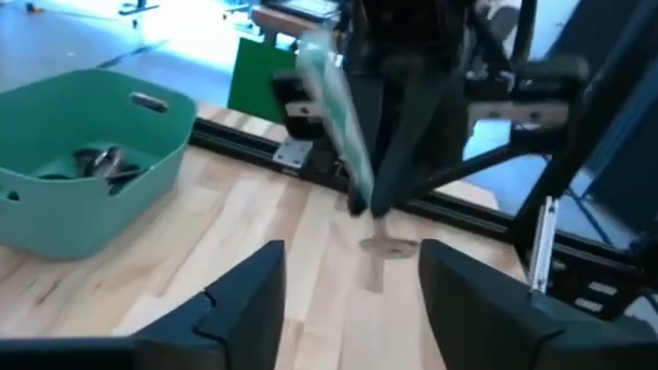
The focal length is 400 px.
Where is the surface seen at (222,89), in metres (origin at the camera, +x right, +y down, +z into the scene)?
(-0.803, -0.722, 3.017)

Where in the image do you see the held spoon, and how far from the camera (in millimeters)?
(328,101), 145 millimeters

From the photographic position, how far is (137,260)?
0.453m

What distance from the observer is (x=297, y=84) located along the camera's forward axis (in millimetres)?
267

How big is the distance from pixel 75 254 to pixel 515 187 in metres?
2.844

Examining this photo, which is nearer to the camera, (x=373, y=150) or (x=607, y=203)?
(x=373, y=150)

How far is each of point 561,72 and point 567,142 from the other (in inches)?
1.79

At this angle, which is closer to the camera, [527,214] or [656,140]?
[527,214]

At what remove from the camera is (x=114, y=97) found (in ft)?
1.923

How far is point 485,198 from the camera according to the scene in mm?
798

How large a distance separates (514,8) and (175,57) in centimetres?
343.7

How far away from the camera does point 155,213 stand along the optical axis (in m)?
0.527

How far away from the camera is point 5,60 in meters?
2.470

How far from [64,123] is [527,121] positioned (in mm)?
578

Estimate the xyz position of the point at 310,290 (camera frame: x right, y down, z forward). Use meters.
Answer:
(-0.022, 0.129, 0.489)

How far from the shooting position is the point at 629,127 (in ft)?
9.372

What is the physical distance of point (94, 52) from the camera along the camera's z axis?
9.600ft

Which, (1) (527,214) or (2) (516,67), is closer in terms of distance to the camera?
(2) (516,67)
